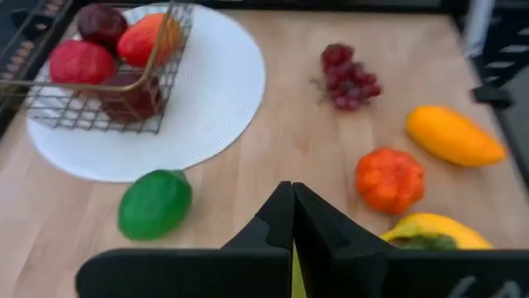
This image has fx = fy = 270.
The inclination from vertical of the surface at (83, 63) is 66°.
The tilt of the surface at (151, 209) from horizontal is 15°.
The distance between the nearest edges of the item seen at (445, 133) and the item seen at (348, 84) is 5.1 centimetres.
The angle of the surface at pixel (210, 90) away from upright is 89°.
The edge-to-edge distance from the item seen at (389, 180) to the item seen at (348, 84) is 9.4 centimetres.
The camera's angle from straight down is 29°.
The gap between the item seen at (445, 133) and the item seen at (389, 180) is 6.4 centimetres.
